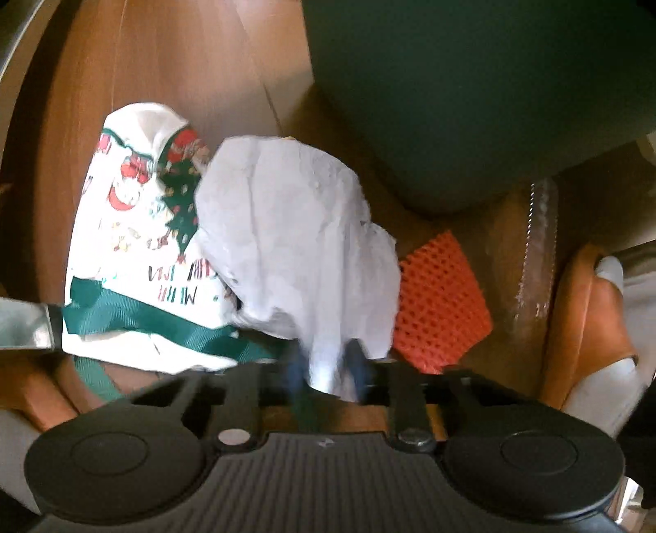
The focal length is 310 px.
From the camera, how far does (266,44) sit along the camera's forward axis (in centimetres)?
24.1

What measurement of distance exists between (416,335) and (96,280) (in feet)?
0.727

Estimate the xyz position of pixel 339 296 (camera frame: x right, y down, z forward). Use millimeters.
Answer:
(7, 10, 140)

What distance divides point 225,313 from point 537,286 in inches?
11.24

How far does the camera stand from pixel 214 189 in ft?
0.474

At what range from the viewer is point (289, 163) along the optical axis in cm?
15.2

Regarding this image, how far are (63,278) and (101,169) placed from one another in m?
0.090

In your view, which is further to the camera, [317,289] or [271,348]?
[271,348]

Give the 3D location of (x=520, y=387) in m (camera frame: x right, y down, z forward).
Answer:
(0.188, 0.110, 0.238)

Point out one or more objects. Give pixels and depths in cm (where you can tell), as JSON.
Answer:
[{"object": "white Christmas-print bag", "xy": [131, 246], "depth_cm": 17.5}, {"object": "dark green bin", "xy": [472, 94]}, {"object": "clear wrapper", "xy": [537, 250]}, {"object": "crumpled white tissue", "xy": [295, 238], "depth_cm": 14.6}]

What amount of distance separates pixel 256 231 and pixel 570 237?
0.357 meters

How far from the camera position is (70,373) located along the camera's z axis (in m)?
0.161

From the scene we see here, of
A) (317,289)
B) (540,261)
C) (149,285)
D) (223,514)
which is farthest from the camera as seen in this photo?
(540,261)

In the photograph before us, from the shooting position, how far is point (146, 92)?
208 mm

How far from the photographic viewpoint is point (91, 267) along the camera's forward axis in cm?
15.7

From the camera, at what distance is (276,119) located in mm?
229

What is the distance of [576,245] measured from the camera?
0.929ft

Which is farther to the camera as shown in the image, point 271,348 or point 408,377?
point 271,348
